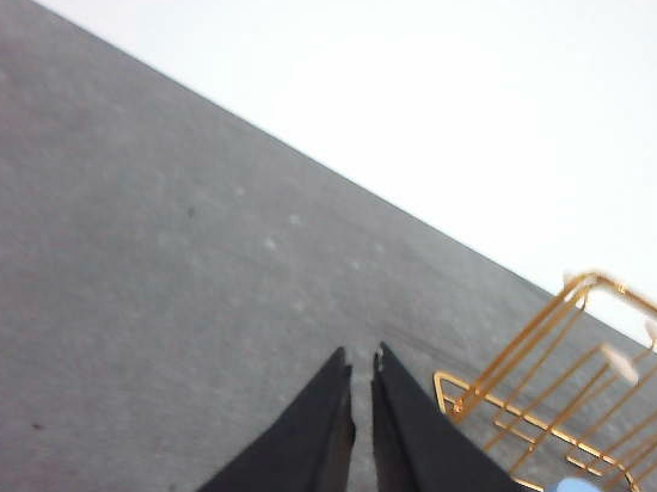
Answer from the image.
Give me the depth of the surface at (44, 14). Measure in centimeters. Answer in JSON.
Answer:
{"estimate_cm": 67.1}
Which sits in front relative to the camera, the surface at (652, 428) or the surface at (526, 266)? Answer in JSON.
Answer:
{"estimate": "surface at (652, 428)"}
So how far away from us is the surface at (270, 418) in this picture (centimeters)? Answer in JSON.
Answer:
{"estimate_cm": 35.6}
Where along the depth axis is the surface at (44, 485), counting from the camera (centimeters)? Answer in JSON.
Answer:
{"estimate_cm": 25.8}
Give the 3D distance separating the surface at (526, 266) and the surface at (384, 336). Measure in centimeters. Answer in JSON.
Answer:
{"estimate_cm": 40.2}
